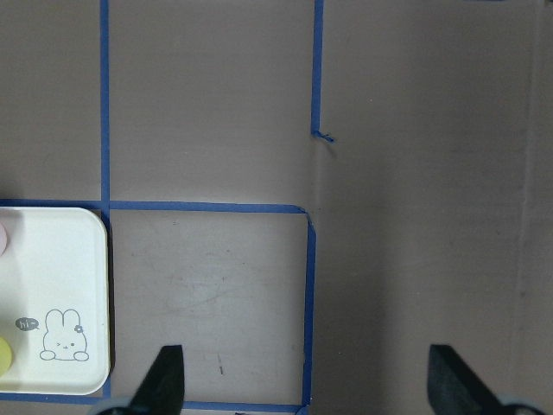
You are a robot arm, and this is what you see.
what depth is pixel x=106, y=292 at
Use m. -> Approximately 0.466 metres.
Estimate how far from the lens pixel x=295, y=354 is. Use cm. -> Approximately 47.3 centimetres.
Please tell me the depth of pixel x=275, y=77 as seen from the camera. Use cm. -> Approximately 44.9 centimetres.
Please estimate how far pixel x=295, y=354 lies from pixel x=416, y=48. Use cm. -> Approximately 37.4 centimetres.
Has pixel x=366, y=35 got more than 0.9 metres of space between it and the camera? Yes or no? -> No.
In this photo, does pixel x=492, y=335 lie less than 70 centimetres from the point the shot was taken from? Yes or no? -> Yes.
